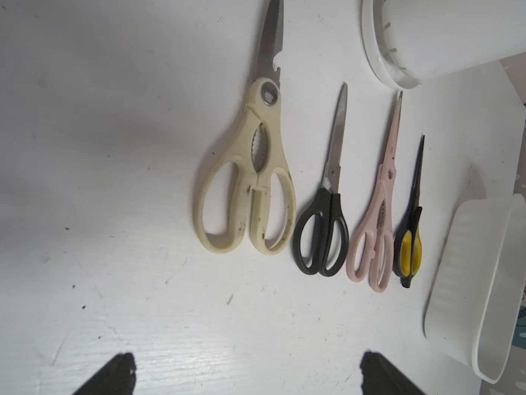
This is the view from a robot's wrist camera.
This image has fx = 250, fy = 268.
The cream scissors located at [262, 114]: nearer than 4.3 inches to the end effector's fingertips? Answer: Nope.
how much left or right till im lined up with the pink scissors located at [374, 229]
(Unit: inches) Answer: 5.3 right
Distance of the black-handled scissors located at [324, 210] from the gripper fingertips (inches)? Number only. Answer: 6.3
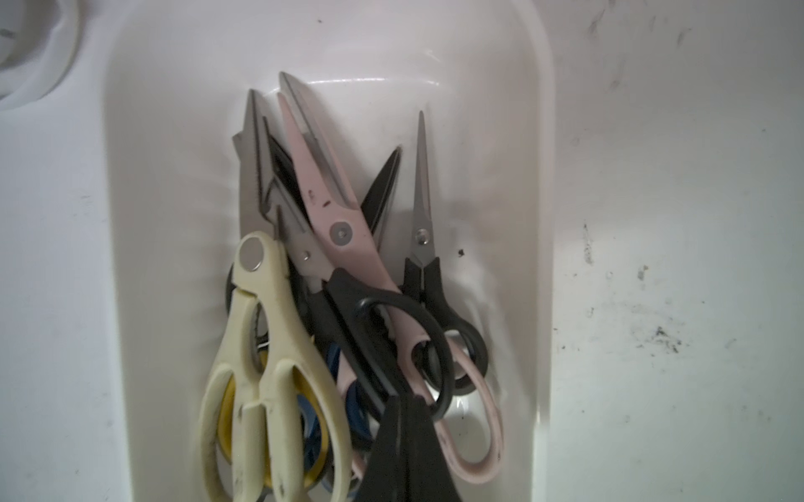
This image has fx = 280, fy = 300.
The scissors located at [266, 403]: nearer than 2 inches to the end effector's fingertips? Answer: Nope.
